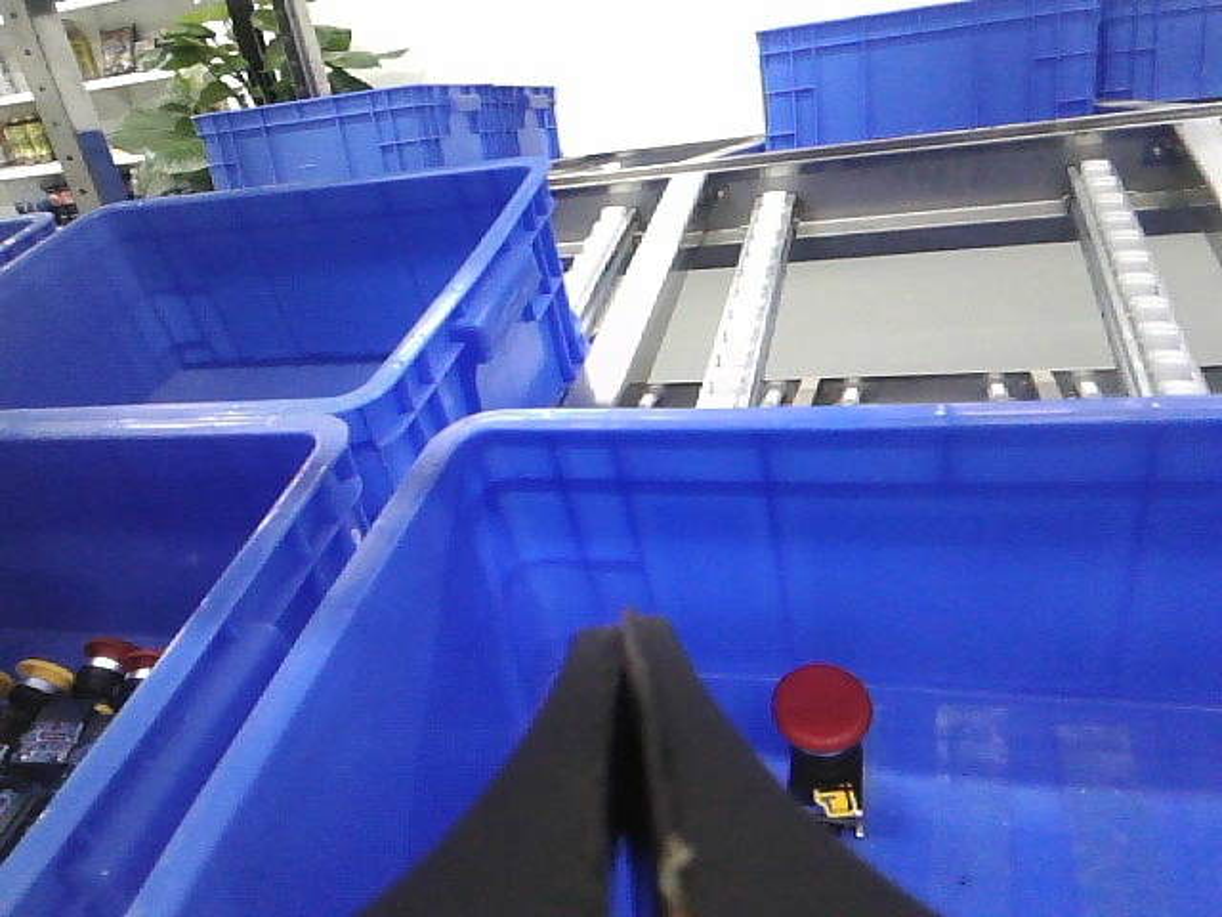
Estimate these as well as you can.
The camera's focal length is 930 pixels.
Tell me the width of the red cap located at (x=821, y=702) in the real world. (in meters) 0.04 m
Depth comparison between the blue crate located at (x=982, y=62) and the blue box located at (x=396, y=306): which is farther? the blue crate
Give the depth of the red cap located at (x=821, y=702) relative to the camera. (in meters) 0.36 m
